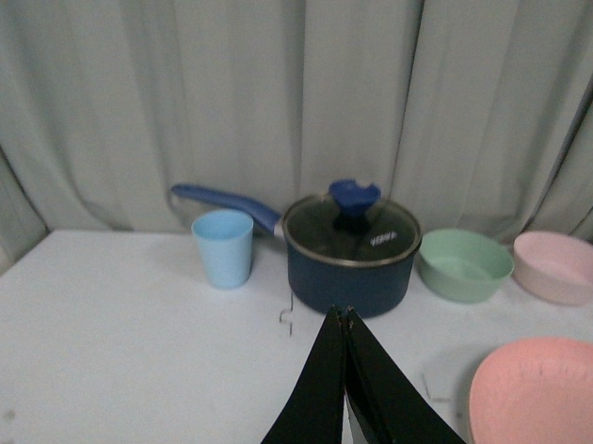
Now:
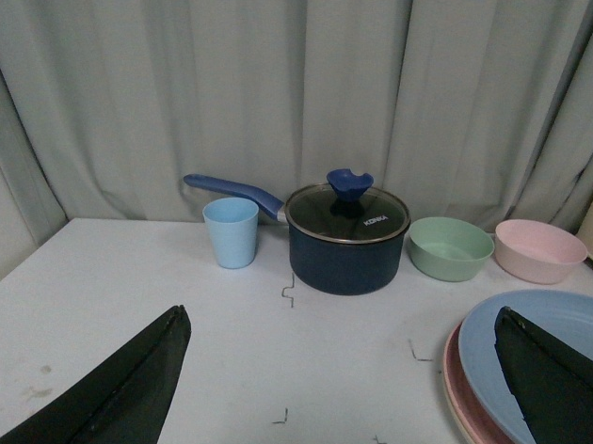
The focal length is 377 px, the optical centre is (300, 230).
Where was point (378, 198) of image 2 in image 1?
[385, 211]
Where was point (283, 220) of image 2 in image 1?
[281, 236]
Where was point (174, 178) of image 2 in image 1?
[162, 187]
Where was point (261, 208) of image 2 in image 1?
[256, 222]
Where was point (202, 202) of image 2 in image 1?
[193, 213]
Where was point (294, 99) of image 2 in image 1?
[292, 101]
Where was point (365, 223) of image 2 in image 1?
[372, 241]
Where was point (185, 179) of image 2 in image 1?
[174, 189]
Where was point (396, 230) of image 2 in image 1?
[406, 250]
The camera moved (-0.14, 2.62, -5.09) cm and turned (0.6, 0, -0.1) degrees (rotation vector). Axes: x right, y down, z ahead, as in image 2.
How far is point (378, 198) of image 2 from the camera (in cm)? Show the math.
Same point in image 1: (385, 211)
Lens distortion: small
Corrected for the turn = (385, 211) rotated by (-0.6, 0, 0.1) degrees = (385, 215)
Parallax in y = 215 - 198 = 17 px
Pixels from centre = 215 - 230 = -15 px
Depth = (focal length * move down - pixels from centre * move ahead) / parallax = (377 * 2.62 - (-15) * (-5.09)) / 17 = (987.74 - 76.35) / 17 = 911.39 / 17 = 53.6 cm
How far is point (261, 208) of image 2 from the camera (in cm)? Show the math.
Same point in image 1: (256, 222)
Lens distortion: small
Corrected for the turn = (256, 222) rotated by (-0.6, 0, 0.1) degrees = (256, 226)
Parallax in y = 226 - 208 = 18 px
Pixels from centre = 226 - 230 = -4 px
Depth = (focal length * move down - pixels from centre * move ahead) / parallax = (377 * 2.62 - (-4) * (-5.09)) / 18 = (987.74 - 20.36) / 18 = 967.38 / 18 = 53.7 cm
